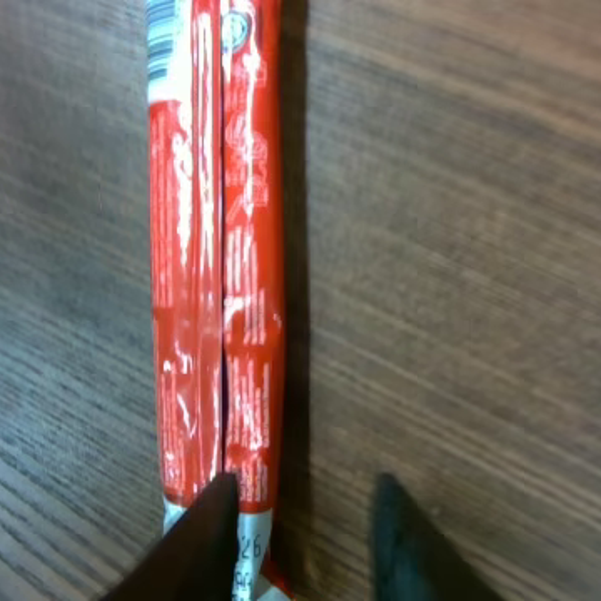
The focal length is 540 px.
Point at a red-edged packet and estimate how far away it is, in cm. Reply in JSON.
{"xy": [212, 35], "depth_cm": 10.4}
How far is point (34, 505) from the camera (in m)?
0.133
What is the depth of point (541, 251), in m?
0.104
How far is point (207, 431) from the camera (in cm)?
10.6
